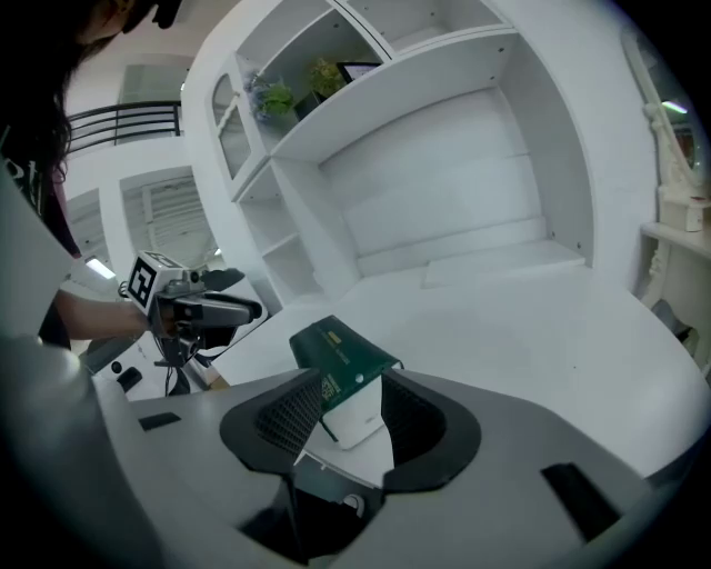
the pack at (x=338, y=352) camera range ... 16.5 cm
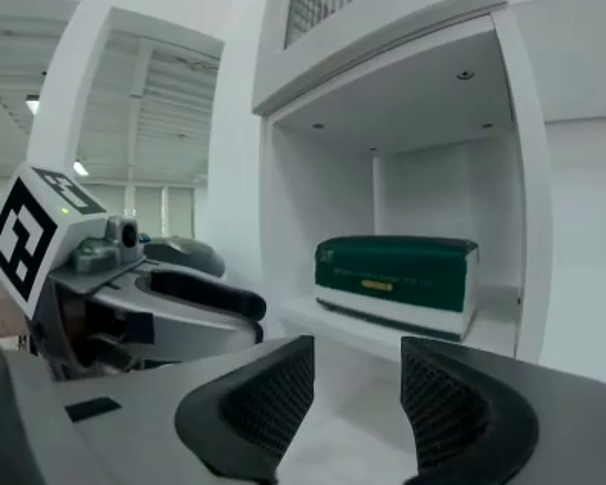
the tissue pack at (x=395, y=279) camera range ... 18.5 cm
